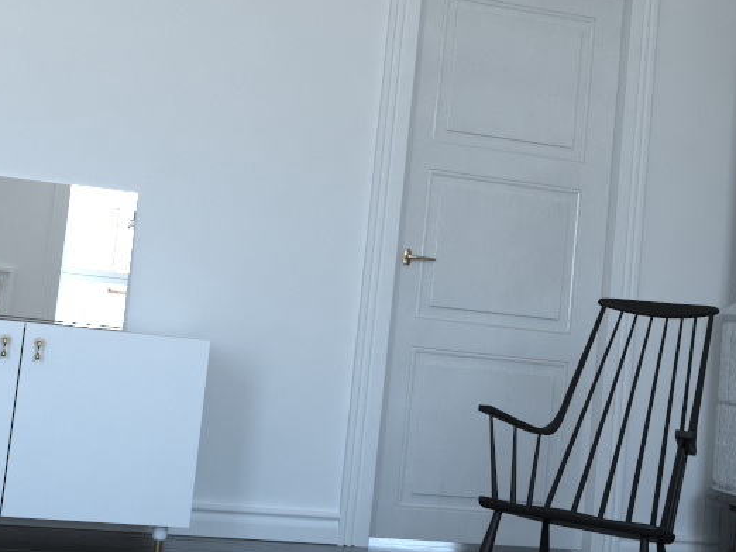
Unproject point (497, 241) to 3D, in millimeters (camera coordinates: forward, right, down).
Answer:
(5080, 526, -144)

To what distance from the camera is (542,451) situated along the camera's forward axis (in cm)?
512

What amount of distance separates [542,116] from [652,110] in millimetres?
482

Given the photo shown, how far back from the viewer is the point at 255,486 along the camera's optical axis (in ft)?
15.6

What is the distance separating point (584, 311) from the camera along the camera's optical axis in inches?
204

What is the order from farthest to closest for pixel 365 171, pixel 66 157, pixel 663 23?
pixel 663 23 → pixel 365 171 → pixel 66 157

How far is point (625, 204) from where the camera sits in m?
5.15

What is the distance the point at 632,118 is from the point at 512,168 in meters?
0.55

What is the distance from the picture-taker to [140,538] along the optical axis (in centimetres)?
450

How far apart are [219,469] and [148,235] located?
92 cm

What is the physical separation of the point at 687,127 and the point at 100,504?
2878 millimetres

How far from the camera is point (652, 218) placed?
5213 millimetres

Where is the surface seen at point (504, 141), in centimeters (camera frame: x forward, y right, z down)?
(511, 56, -56)

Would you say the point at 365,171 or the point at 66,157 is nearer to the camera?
the point at 66,157

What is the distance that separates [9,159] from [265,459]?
4.84ft

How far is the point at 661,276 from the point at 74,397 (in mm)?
2512

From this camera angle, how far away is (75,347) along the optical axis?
4025 millimetres

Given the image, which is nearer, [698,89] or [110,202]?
[110,202]

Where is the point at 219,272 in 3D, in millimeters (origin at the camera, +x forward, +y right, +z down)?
(4720, -566, -15)

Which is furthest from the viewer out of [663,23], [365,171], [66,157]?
[663,23]

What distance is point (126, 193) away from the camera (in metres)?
4.62

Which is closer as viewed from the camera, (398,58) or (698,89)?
(398,58)

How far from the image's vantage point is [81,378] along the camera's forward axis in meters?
4.03
